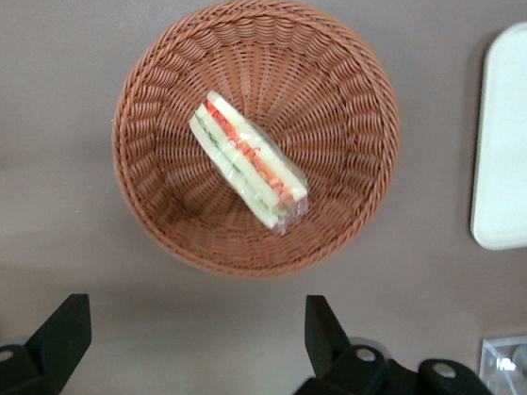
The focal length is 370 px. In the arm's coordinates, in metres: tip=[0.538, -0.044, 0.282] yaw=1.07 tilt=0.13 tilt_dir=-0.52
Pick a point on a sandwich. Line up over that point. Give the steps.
Sandwich: pixel (249, 160)
Spot straight below the gripper: (216, 158)
Error right in the picture ≈ 0.033 m
Error up in the picture ≈ 0.019 m
Picture right, in the arm's axes = (cos(yaw), sin(yaw)) = (cos(1.07), sin(1.07)) = (0.480, 0.877)
Picture up, in the arm's axes = (-sin(yaw), cos(yaw)) = (-0.877, 0.480)
Move = error right × picture right + error up × picture up = 0.033 × (0.480, 0.877) + 0.019 × (-0.877, 0.480) = (-0.001, 0.038) m
Goal = tip + move = (0.538, -0.044) + (-0.001, 0.038) = (0.537, -0.006) m
Length of the move = √((-0.001)² + 0.038²) = 0.038 m
Lined up to begin with (within 0.02 m)? 0.038 ≥ 0.02, so no
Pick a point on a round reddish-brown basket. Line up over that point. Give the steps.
Round reddish-brown basket: pixel (160, 140)
Spot straight below the gripper: (216, 158)
Error right in the picture ≈ -0.061 m
Error up in the picture ≈ 0.025 m
Picture right, in the arm's axes = (cos(yaw), sin(yaw)) = (cos(1.07), sin(1.07)) = (0.480, 0.877)
Picture up, in the arm's axes = (-sin(yaw), cos(yaw)) = (-0.877, 0.480)
Move = error right × picture right + error up × picture up = -0.061 × (0.480, 0.877) + 0.025 × (-0.877, 0.480) = (-0.051, -0.041) m
Goal = tip + move = (0.538, -0.044) + (-0.051, -0.041) = (0.487, -0.085) m
Length of the move = √((-0.051)² + (-0.041)²) = 0.065 m
Lined up to begin with (within 0.02 m)? 0.065 ≥ 0.02, so no
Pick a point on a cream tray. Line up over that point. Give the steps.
Cream tray: pixel (502, 140)
Spot straight below the gripper: (216, 158)
Error right in the picture ≈ 0.336 m
Error up in the picture ≈ 0.017 m
Picture right, in the arm's axes = (cos(yaw), sin(yaw)) = (cos(1.07), sin(1.07)) = (0.480, 0.877)
Picture up, in the arm's axes = (-sin(yaw), cos(yaw)) = (-0.877, 0.480)
Move = error right × picture right + error up × picture up = 0.336 × (0.480, 0.877) + 0.017 × (-0.877, 0.480) = (0.146, 0.303) m
Goal = tip + move = (0.538, -0.044) + (0.146, 0.303) = (0.684, 0.259) m
Length of the move = √(0.146² + 0.303²) = 0.336 m
Lined up to begin with (within 0.02 m)? 0.336 ≥ 0.02, so no
